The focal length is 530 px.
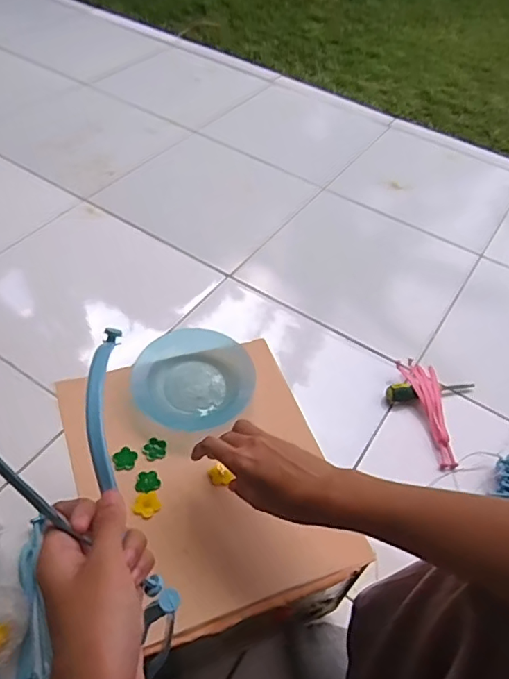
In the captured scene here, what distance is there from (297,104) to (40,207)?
772 millimetres

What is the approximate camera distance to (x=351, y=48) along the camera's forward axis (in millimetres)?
2215

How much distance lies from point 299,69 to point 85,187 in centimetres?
126.2

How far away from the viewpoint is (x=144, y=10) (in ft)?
7.17

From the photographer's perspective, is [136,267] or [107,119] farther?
[107,119]

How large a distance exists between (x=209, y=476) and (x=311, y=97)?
50.48 inches

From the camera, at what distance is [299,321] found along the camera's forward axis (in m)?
0.95

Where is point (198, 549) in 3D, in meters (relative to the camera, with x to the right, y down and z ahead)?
(-0.050, 0.188, 0.472)

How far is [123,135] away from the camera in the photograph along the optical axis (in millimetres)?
1253

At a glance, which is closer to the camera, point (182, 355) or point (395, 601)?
point (395, 601)

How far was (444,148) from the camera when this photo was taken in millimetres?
1396

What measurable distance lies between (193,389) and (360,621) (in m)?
0.29

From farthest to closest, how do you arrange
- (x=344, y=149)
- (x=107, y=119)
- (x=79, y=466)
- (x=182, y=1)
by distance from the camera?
(x=182, y=1)
(x=344, y=149)
(x=107, y=119)
(x=79, y=466)

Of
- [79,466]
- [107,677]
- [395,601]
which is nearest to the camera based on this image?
[107,677]

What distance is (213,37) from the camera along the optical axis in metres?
2.18

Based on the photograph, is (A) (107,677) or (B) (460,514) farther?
(B) (460,514)

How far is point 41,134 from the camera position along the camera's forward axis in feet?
4.13

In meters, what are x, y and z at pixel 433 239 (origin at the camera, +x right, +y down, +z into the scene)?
(0.435, -0.241, 1.277)

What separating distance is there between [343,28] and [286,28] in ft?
0.85

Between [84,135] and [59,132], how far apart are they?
0.212 ft

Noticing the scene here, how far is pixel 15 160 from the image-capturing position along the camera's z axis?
1.21m

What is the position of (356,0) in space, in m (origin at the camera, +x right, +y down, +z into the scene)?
(0.478, -1.595, 2.481)

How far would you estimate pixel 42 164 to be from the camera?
3.962 ft
